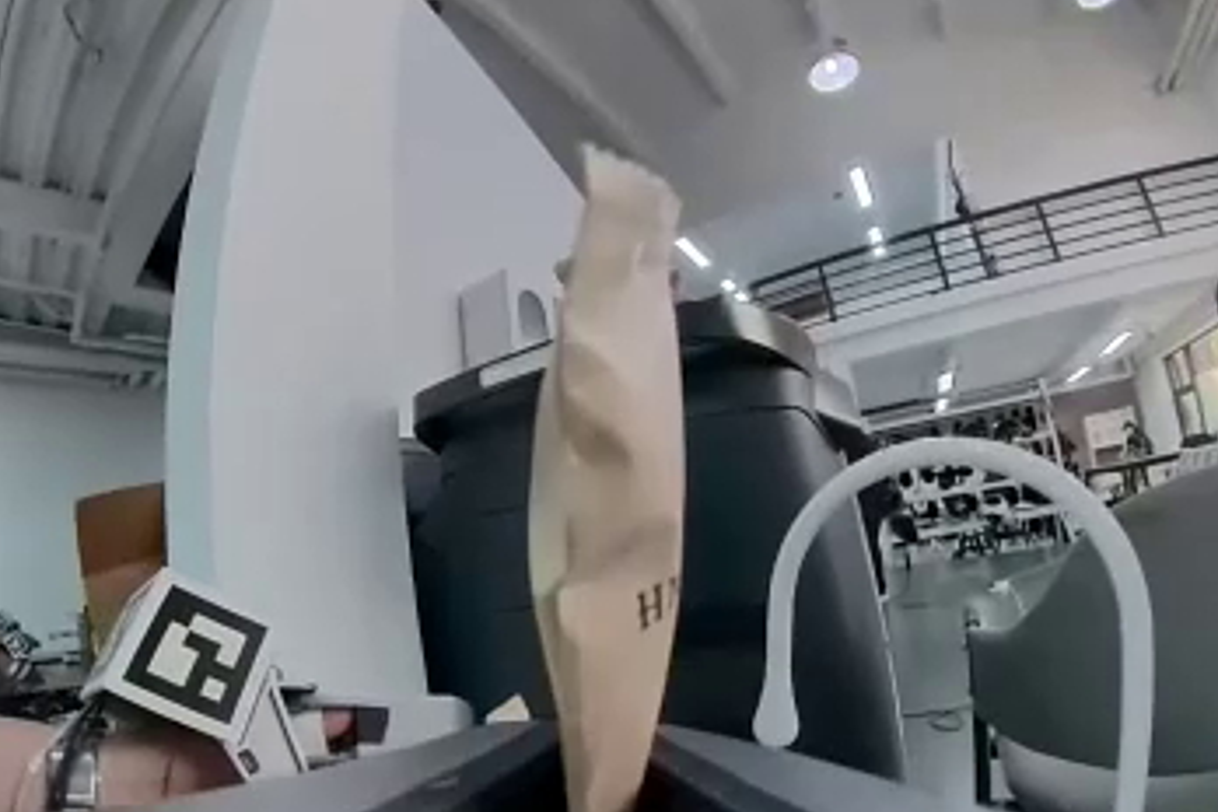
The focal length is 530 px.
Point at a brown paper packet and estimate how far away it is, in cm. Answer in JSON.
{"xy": [614, 428], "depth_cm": 7.8}
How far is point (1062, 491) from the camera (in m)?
0.20
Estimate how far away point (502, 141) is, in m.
2.65
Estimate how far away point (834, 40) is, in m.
4.31
